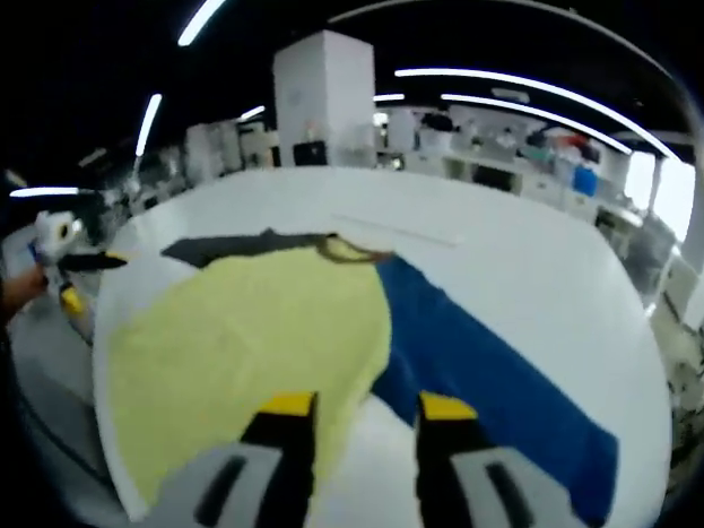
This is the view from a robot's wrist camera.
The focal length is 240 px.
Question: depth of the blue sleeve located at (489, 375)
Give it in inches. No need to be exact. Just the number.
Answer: 7

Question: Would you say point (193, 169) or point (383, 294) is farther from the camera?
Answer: point (193, 169)

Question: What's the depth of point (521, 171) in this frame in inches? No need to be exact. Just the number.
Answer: 68

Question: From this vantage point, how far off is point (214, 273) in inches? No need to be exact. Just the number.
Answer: 14

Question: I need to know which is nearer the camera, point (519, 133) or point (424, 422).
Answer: point (424, 422)

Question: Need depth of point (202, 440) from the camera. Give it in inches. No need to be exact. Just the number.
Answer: 5

